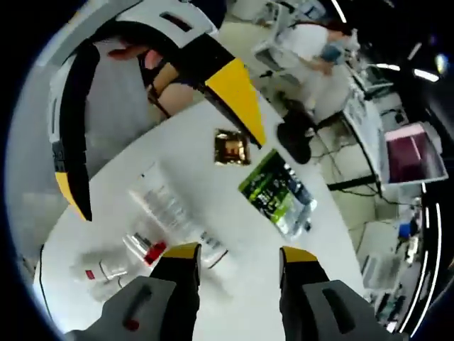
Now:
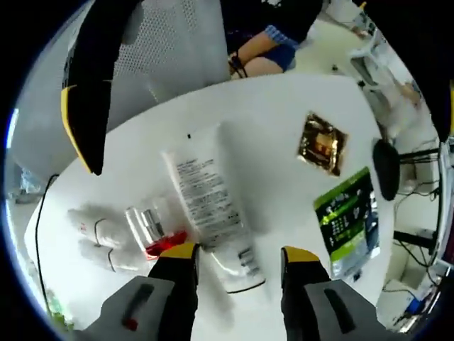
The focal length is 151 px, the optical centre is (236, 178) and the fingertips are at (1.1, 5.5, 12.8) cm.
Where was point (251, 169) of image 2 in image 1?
[188, 182]
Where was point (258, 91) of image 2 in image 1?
[177, 130]
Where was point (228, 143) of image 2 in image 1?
[168, 171]
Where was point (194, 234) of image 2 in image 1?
[169, 238]
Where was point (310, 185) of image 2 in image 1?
[231, 178]
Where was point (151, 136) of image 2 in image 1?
[117, 183]
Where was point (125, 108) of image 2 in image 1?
[90, 166]
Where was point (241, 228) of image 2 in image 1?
[195, 220]
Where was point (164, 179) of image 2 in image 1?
[137, 209]
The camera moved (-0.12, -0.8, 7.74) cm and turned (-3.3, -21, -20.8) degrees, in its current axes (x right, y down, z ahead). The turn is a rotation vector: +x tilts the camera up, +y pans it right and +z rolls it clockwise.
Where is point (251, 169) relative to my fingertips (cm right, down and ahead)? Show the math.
Same point in image 1: (188, 182)
Lens distortion: small
Without the rotation = (188, 182) rotated by (3.3, 21, 20.8) degrees = (247, 167)
Shift in x = 247 - 251 = -4 px, too small to triangulate
Estimated depth: about 14.4 cm
Right of the camera = (x - centre x) * depth / focal length = (251 - 236) * 14.4 / 151 = 1.4 cm
Down from the camera = (y - centre y) * depth / focal length = (169 - 178) * 14.4 / 151 = -0.9 cm
Offset = (right, down, depth) - fingertips = (1.4, -0.9, 14.4) - (1.1, 5.5, 12.8) = (0.3, -6.4, 1.6) cm
Between the fingers? no
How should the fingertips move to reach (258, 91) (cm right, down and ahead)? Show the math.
Same point in image 1: (177, 130)
Lens distortion: too large to triangulate
Estimated depth: about 14.9 cm
Right of the camera: about 2.5 cm
Down from the camera: about -9.7 cm
Offset = (right, down, depth) - fingertips = (2.5, -9.7, 14.9) - (1.1, 5.5, 12.8) = (1.4, -15.2, 2.1) cm
Between the fingers? no
